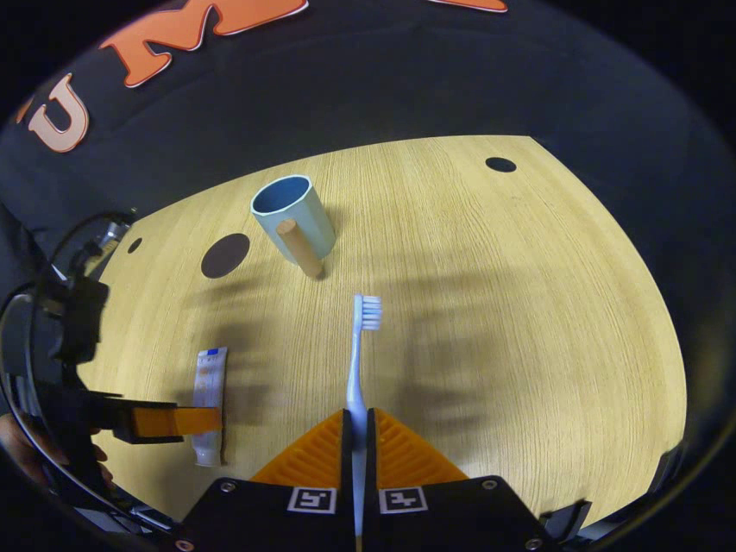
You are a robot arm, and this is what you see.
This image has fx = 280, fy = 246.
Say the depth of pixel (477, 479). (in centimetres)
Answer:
6.1
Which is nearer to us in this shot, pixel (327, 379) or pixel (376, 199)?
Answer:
pixel (327, 379)
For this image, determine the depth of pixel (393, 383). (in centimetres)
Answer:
23.3
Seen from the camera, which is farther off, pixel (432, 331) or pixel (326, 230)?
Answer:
pixel (326, 230)
